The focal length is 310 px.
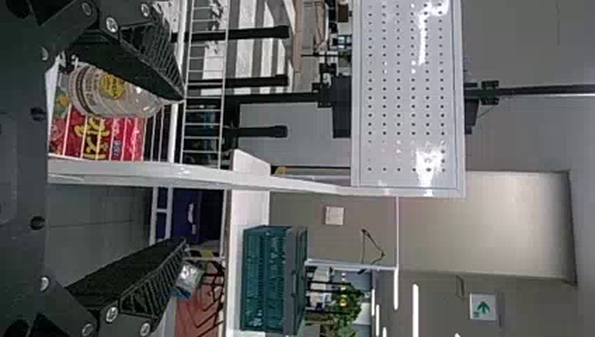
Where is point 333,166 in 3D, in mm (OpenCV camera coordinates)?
(229, -6, 2248)

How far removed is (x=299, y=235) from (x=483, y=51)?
2.831 meters

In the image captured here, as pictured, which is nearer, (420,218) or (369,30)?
(369,30)

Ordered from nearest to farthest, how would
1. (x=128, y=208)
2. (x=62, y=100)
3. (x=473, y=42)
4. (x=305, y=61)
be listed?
(x=62, y=100) → (x=128, y=208) → (x=473, y=42) → (x=305, y=61)

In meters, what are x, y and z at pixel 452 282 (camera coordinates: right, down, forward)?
(1.629, 1.253, 3.276)

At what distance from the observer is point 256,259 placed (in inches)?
52.47

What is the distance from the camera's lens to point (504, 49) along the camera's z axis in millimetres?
2838

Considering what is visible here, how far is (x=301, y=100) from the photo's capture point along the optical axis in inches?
60.48

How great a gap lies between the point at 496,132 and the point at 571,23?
110.4cm

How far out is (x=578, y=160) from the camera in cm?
240.6

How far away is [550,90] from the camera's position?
135.8 cm

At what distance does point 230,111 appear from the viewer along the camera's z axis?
2401 millimetres

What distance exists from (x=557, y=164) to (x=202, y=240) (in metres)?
2.800

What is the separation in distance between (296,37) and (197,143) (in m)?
5.215

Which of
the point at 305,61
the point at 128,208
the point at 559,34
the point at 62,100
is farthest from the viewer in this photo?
the point at 305,61

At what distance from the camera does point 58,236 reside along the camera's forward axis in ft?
4.206

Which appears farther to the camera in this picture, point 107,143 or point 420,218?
point 420,218

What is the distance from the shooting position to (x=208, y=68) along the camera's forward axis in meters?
2.620

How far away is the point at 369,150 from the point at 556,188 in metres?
2.155

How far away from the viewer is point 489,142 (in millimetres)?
2606

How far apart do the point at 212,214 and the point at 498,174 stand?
75.47 inches

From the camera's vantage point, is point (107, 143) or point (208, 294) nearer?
point (107, 143)

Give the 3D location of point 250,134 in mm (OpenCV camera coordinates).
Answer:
(-311, -200, 1840)
